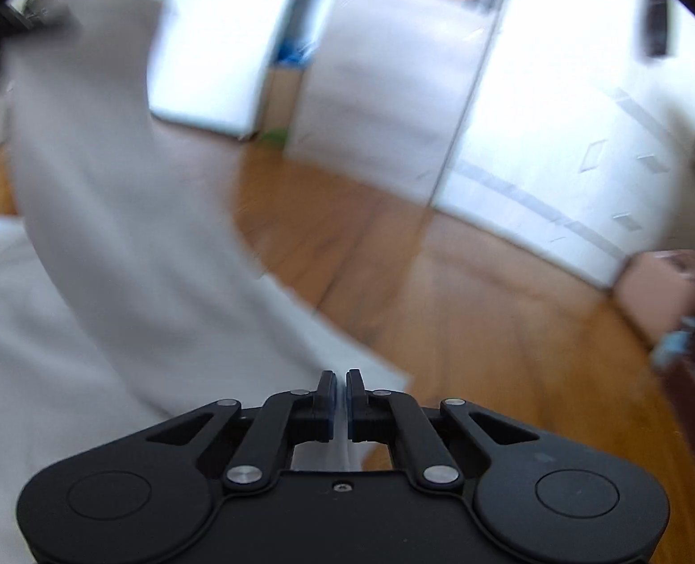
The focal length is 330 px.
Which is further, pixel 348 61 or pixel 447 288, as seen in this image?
pixel 348 61

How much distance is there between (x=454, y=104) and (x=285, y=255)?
0.80m

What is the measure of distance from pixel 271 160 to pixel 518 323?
0.74 meters

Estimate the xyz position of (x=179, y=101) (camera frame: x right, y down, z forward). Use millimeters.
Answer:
(-644, -718, 1053)

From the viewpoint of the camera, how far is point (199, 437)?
0.07 m

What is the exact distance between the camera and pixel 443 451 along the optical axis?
0.207 feet

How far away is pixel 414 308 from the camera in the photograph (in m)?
0.45

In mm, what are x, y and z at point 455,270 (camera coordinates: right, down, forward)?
(200, -22, 603)

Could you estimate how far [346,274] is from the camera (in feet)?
1.54

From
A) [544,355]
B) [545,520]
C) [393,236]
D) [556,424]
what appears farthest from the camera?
[393,236]

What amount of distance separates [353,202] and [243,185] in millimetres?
254

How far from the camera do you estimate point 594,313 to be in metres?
0.71

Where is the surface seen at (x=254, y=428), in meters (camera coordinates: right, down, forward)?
(-0.022, 0.035, 0.072)

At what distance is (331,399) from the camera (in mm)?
98

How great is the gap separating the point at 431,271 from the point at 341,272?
7.14 inches

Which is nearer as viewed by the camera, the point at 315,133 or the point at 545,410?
the point at 545,410

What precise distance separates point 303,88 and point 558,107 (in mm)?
843

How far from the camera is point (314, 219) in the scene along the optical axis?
60.5cm

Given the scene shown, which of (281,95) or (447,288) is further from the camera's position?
(281,95)

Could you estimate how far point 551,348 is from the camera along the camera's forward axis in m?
0.48

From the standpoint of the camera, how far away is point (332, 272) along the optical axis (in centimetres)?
46.2

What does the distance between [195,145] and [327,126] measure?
412 mm

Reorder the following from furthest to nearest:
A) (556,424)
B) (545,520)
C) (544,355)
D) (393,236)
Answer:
(393,236), (544,355), (556,424), (545,520)
